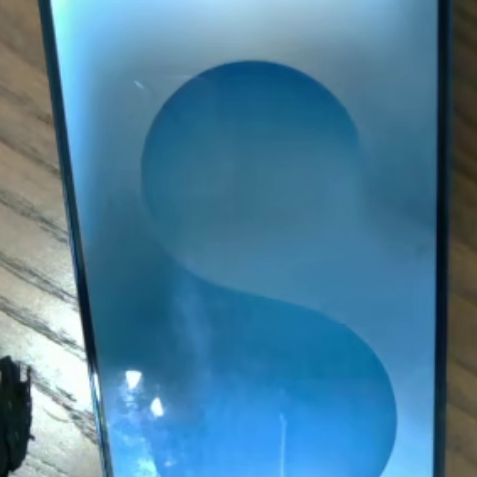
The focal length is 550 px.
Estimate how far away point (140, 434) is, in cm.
12.1
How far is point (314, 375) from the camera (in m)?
0.118
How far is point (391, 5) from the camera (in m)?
0.105
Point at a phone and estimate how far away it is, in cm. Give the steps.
Position in the image: (248, 34)
Opposite edges: (69, 222), (445, 222)
Span in the image = 445 − 69 = 376 px
Real span ≈ 7.8 cm
Distance from the camera = focal length × real span / span in the image = 550 × 7.8 / 376 = 11.4 cm
